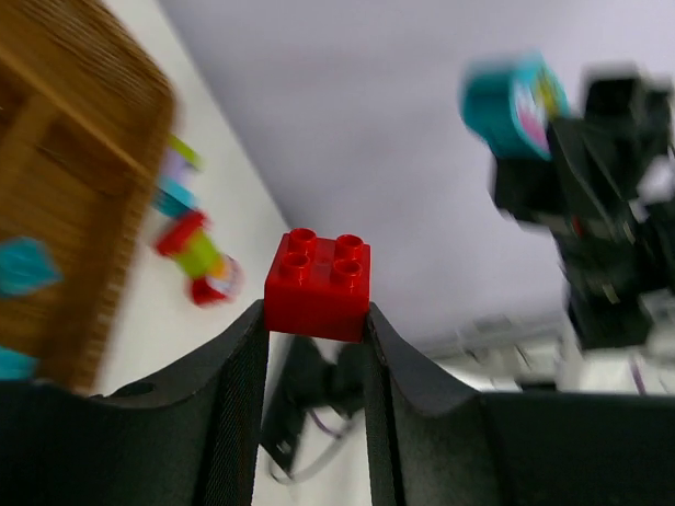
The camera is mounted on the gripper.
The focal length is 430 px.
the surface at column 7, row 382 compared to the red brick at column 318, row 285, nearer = surface at column 7, row 382
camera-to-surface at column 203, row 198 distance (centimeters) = 53.0
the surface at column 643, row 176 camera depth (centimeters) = 27.4
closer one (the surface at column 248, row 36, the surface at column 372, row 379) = surface at column 372, row 379
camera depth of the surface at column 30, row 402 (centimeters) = 3.5
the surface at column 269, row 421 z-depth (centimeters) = 51.8
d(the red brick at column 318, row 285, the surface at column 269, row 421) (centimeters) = 43.9
